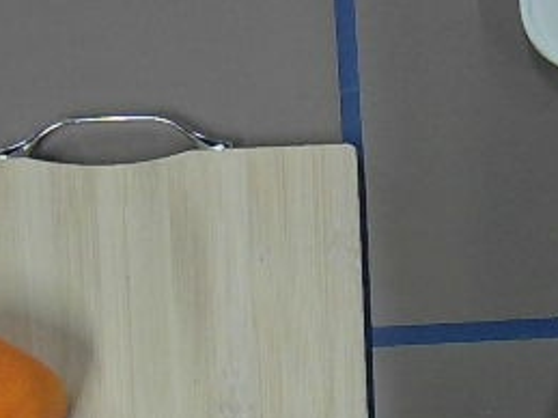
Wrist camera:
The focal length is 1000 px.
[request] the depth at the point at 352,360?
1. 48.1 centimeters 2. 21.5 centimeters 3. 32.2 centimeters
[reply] 1
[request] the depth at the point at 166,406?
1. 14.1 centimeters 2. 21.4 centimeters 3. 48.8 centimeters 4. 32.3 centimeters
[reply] 3
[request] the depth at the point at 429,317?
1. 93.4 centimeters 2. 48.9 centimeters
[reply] 2
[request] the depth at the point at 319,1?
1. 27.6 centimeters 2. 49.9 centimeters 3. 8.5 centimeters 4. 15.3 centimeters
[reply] 2
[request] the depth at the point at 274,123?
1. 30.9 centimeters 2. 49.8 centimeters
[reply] 2
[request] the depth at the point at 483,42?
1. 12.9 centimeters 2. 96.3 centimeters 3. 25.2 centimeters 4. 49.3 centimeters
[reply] 4
